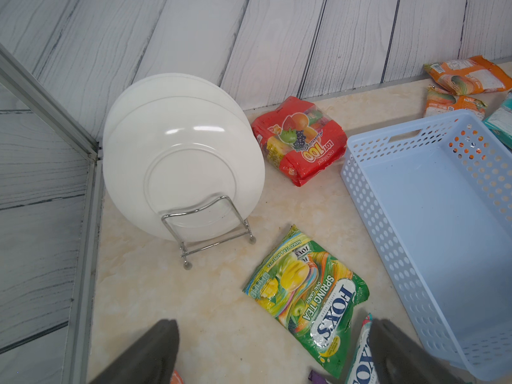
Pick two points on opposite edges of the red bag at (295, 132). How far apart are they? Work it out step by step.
Real span ≈ 14.6 cm
Opposite edges: (277, 108), (323, 169)
Span in the image = √((323 − 277)² + (169 − 108)²) = 76 px
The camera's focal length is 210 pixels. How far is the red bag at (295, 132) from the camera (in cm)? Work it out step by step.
Depth = focal length × real span / span in the image = 210 × 14.6 / 76 = 40.3 cm
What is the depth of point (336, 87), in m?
0.533
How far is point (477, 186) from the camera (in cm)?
39.1
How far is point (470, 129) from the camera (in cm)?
38.2
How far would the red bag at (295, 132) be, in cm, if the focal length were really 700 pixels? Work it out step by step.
Depth = focal length × real span / span in the image = 700 × 14.6 / 76 = 134.5 cm
